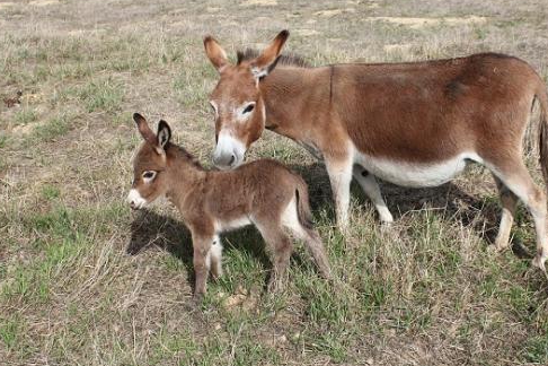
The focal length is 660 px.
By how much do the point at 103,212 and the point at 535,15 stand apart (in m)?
11.4

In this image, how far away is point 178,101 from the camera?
344 inches

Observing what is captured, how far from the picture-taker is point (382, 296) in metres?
4.44

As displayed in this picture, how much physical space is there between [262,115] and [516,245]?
7.32 ft

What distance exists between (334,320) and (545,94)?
221cm

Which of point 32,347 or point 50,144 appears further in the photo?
point 50,144

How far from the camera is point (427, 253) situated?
4849 mm

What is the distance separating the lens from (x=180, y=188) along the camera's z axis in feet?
15.8

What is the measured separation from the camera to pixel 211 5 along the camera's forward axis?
1751 cm

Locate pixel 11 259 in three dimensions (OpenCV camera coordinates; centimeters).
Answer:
(-206, 60, 531)

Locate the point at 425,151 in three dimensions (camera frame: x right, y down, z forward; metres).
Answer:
(1.08, -0.22, 4.64)

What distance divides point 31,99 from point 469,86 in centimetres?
664

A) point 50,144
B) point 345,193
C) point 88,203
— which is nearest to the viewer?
point 345,193

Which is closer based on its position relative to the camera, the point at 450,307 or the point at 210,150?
the point at 450,307

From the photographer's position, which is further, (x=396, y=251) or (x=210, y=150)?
(x=210, y=150)

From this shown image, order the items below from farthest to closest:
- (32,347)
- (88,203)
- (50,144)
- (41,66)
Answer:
(41,66)
(50,144)
(88,203)
(32,347)

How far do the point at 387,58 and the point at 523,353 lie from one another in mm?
7178

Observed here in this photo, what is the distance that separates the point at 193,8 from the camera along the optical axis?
17.0 m

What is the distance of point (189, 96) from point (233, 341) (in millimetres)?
5176

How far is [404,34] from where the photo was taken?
1252 cm

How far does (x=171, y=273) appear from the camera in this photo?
198 inches

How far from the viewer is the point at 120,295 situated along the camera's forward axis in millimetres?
4741

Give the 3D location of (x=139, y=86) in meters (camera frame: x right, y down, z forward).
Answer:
(-1.94, -1.40, 9.51)
